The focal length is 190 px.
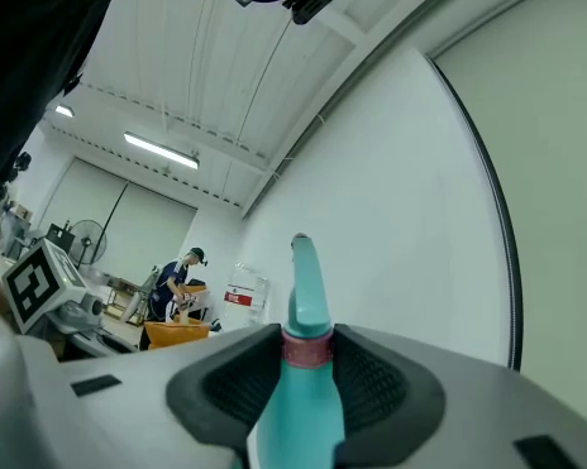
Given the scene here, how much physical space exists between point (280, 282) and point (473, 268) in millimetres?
966

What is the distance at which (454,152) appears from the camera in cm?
35.8

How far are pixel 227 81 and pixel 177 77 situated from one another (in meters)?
0.594

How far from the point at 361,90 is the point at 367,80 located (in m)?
0.093

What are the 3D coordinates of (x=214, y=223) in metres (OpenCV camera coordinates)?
(-1.690, -0.240, 3.945)

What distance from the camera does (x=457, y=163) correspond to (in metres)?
0.346

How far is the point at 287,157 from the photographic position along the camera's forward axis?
2.171m

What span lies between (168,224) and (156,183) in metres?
0.920

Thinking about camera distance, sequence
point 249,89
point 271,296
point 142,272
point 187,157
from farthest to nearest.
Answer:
point 142,272 → point 187,157 → point 249,89 → point 271,296

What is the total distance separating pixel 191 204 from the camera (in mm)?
3814

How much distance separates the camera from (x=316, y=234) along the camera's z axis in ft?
2.962

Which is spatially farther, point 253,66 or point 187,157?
point 187,157

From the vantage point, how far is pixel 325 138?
134.8 cm

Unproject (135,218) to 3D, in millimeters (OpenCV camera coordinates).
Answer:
(-3230, -328, 3339)

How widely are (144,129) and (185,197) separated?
1.672 meters

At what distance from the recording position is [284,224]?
146.5 cm

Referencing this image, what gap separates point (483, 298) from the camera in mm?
225

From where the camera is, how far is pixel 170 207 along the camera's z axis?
368.3 centimetres

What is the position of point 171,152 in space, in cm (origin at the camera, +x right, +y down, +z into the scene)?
(-161.6, -106.6, 218.7)

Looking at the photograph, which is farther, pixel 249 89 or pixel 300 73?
pixel 249 89

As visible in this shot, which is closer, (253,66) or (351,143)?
(351,143)

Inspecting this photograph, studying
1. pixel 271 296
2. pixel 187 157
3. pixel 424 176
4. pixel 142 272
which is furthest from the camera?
pixel 142 272

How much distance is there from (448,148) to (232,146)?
2504 millimetres
